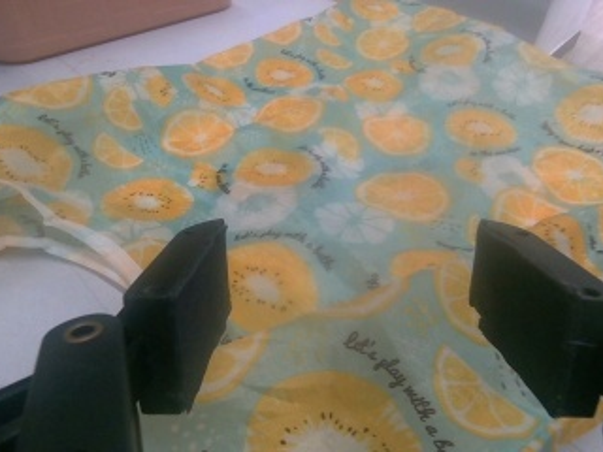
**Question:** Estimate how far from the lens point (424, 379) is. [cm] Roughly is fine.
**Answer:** About 11 cm from the camera.

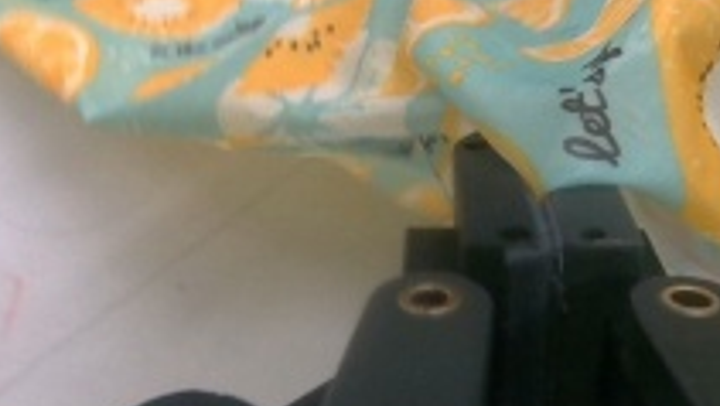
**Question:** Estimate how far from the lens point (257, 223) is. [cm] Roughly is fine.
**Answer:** About 26 cm from the camera.

